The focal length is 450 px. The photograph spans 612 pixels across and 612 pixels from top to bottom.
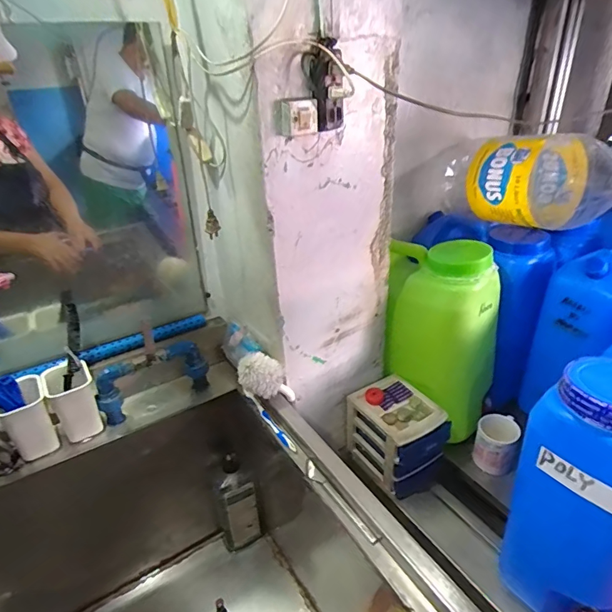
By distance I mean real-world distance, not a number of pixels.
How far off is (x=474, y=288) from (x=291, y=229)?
0.367m

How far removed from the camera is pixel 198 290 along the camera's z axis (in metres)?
0.959

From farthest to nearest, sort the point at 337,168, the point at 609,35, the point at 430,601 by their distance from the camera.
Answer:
1. the point at 609,35
2. the point at 337,168
3. the point at 430,601

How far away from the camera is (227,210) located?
82.9 cm

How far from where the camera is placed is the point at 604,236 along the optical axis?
1008mm

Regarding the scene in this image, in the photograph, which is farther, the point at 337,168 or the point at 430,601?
the point at 337,168

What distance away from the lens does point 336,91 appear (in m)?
0.611

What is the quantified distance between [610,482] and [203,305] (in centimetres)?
76.8

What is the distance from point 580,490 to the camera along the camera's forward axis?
1.794 ft

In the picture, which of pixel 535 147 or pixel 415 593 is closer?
pixel 415 593

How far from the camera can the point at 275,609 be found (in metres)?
0.874

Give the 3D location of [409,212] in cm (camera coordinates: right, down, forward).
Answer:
(25.4, -23.0, 109.5)

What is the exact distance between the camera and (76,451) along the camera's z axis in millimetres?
767

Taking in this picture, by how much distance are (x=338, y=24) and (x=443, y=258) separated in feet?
1.429

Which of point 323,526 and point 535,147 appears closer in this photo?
point 535,147

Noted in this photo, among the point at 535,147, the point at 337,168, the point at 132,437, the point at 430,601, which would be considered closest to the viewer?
the point at 430,601

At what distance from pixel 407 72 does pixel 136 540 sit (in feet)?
3.676

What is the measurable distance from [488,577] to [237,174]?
81.1cm

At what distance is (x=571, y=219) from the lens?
0.975 meters

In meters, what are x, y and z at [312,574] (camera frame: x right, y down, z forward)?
(0.015, 0.612, 1.018)

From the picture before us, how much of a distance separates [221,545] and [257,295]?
581 millimetres

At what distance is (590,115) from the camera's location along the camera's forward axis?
1.307 metres

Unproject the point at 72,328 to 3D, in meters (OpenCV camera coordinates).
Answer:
(-0.408, 0.040, 0.782)
